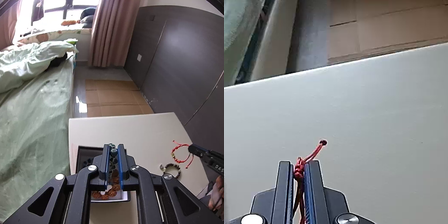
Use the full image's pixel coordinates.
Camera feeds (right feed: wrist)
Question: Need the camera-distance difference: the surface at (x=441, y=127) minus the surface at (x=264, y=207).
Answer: About 5.9 in

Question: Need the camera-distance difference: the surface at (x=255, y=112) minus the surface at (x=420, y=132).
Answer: About 3.0 in

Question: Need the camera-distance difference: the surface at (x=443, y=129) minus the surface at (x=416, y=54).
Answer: About -2.6 in

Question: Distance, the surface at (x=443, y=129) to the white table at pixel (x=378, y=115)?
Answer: About 2.6 in

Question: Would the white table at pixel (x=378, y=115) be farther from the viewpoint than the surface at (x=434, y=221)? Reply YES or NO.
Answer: YES

